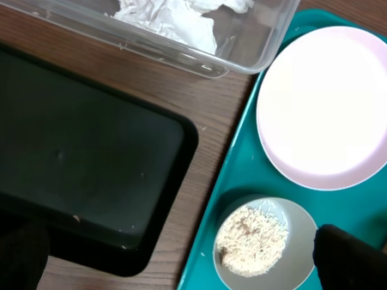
Query: I need to line up with the crumpled napkin seen at (174, 11). How far sideways?
Result: Should be 9 mm to the left.
Query: Work out how far the crumpled napkin seen at (174, 11) is from the camera's viewpoint.
Result: Its depth is about 268 mm.
